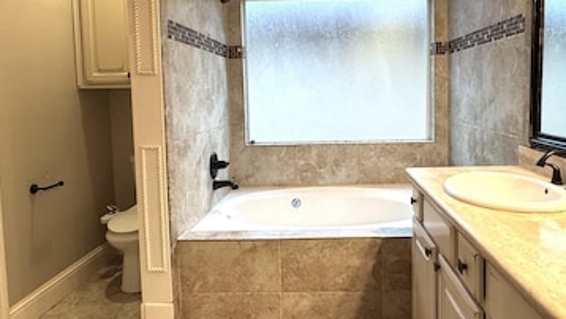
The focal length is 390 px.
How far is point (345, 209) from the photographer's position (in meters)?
2.95

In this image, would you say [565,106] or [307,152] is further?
[307,152]

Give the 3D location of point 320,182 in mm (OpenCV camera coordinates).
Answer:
(319, 170, 3136)

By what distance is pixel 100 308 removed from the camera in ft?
8.81

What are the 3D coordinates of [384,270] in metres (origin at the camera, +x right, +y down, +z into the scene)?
(0.55, 0.57, 2.06)

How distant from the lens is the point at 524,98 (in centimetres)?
171

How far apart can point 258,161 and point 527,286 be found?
2.51 m

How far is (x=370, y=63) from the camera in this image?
3.01 metres

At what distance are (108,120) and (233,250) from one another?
1889 millimetres

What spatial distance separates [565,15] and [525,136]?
1.85 ft

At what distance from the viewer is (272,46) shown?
3.07 meters

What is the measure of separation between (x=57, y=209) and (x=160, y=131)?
4.30 feet

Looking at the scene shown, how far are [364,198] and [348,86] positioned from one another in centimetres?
90

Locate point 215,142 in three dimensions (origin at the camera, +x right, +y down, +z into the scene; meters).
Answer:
(-0.45, -0.13, 2.78)

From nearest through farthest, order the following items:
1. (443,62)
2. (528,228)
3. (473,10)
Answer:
(528,228)
(473,10)
(443,62)

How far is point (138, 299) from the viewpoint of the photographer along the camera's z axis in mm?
2778

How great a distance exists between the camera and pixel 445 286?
1.39 m

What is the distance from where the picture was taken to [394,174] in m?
3.07

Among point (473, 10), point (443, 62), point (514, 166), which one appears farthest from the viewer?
point (443, 62)

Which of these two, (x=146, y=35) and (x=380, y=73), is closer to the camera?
(x=146, y=35)

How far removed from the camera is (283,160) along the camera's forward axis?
10.3ft

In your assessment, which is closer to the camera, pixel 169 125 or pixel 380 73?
pixel 169 125

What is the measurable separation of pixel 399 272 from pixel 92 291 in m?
2.10
